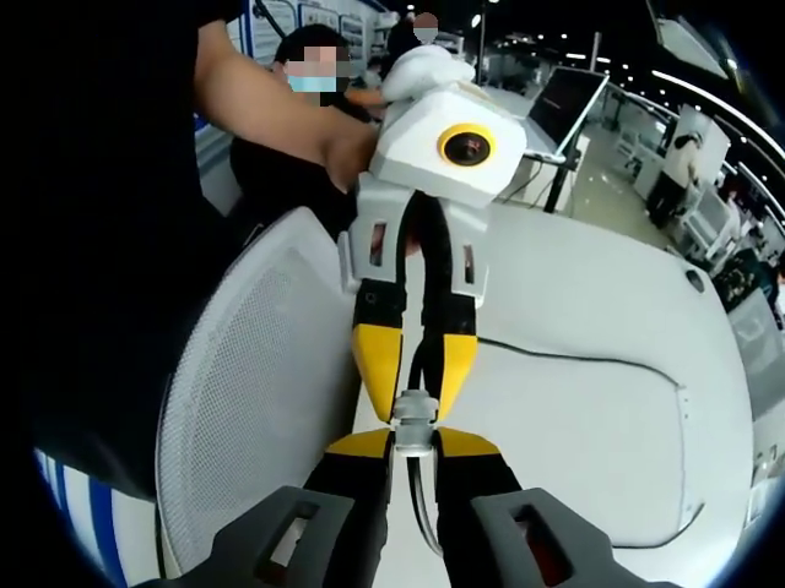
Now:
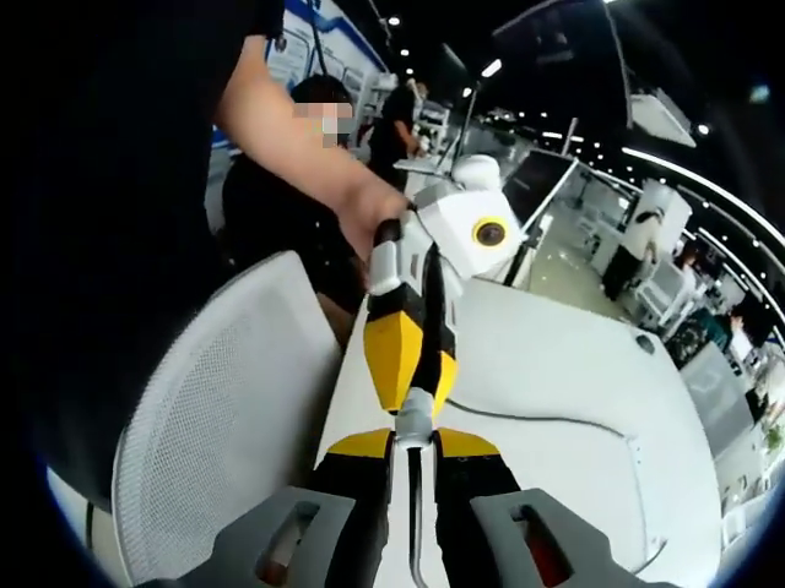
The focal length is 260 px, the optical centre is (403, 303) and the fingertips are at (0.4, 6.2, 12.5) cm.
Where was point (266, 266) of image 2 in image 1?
[276, 228]
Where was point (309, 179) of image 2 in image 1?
[290, 141]
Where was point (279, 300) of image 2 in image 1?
[297, 258]
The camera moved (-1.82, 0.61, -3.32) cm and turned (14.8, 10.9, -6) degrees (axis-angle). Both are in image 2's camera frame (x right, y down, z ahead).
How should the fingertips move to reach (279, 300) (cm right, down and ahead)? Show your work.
In image 1: (297, 258)
Lens distortion: too large to triangulate
Estimated depth ≈ 30.4 cm
Right of the camera ≈ -15.9 cm
Down from the camera ≈ -0.4 cm
From the fingertips = (right, down, depth) − fingertips = (-15.9, -0.4, 30.4) − (0.4, 6.2, 12.5) = (-16.3, -6.6, 17.9) cm
Between the fingers? no
